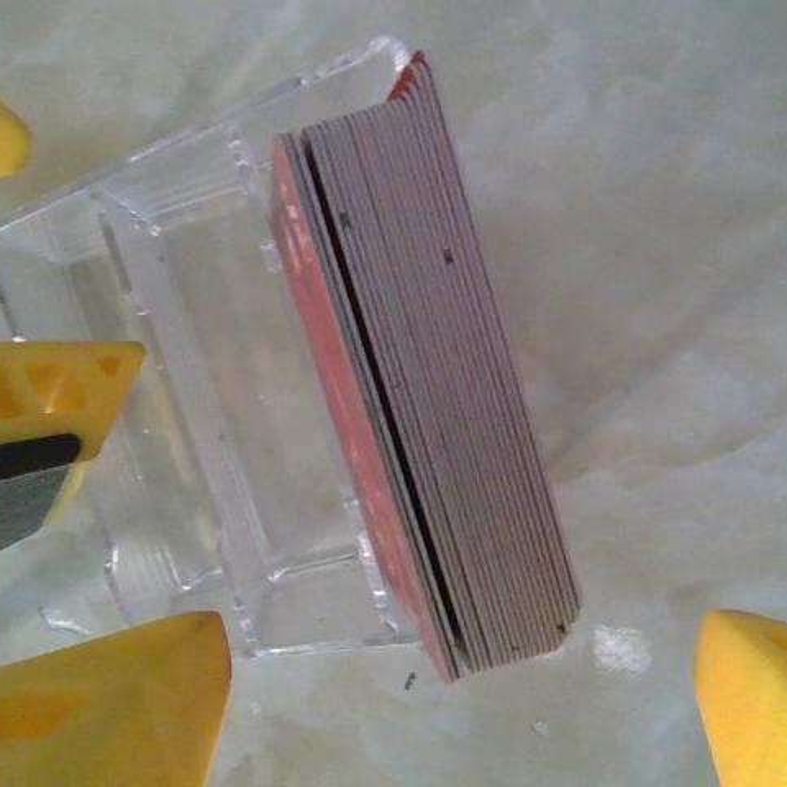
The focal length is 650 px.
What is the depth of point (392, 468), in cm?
9.4
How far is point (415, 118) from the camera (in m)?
0.089
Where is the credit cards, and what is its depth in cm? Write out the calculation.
Position in the image: (441, 377)
Opposite edges: (342, 117), (498, 664)
Apparent size = √((498 - 342)² + (664 - 117)²) = 569 px
Actual size ≈ 8.3 cm
Depth = focal length · actual size / apparent size = 650 · 8.3 / 569 = 9.5 cm
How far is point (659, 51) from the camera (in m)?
0.153
